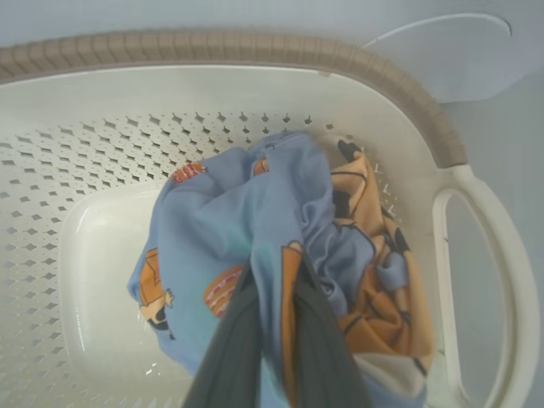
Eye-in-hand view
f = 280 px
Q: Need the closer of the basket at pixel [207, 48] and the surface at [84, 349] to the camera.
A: The basket at pixel [207, 48]
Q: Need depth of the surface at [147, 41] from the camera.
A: About 4.5 inches
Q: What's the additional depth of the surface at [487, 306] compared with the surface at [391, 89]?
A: About 4.5 inches
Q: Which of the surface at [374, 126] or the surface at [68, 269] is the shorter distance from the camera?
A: The surface at [374, 126]
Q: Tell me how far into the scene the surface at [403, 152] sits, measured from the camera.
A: About 4.9 inches
